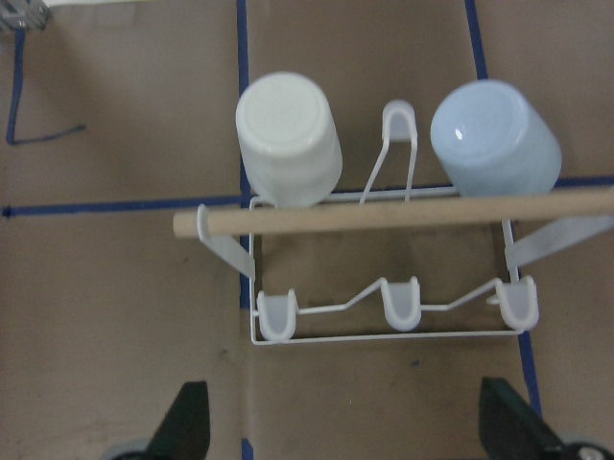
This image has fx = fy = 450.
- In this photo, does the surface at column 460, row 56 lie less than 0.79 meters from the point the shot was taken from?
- Yes
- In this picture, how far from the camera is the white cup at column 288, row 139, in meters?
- 0.263 meters
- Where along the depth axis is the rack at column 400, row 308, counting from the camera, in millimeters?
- 236 millimeters
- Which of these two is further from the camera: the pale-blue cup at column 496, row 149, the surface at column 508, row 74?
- The surface at column 508, row 74
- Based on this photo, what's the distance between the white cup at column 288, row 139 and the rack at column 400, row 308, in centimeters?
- 11.6 centimeters
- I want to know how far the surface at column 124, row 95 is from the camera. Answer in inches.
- 18.0 inches
